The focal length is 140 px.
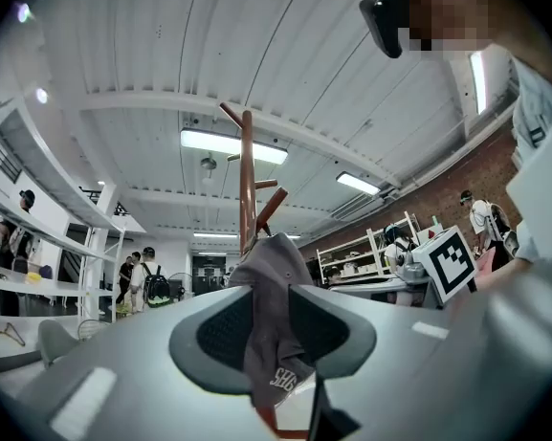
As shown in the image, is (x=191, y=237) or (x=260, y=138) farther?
(x=191, y=237)

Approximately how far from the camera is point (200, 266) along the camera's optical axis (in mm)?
5608

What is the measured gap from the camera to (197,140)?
1.252m

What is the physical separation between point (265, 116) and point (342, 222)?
4.232 metres

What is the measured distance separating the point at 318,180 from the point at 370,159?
109.1cm

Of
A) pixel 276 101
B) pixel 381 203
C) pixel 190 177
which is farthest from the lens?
pixel 381 203

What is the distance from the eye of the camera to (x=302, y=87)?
1.182 metres

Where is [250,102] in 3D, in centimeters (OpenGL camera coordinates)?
(-27.5, 129.7, -129.8)

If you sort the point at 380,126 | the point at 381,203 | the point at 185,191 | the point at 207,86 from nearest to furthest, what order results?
1. the point at 207,86
2. the point at 380,126
3. the point at 185,191
4. the point at 381,203

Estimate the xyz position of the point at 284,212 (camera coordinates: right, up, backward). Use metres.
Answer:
(0.223, 0.197, -3.714)

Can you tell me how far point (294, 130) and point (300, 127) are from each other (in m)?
0.177

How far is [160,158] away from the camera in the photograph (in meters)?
1.730

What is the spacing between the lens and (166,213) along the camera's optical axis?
329.1 cm

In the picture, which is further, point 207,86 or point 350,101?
point 350,101

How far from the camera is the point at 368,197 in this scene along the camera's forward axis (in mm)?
3422

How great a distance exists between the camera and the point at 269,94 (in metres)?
1.230

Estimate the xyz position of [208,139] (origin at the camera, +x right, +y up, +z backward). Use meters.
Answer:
(-0.694, 0.835, -1.269)

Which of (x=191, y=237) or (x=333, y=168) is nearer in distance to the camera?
(x=333, y=168)

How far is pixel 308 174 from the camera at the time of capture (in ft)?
8.526

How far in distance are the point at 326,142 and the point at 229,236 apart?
3.514m

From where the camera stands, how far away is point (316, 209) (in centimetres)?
409.5

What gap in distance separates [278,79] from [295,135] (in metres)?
0.645

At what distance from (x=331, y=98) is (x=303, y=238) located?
433.7 centimetres
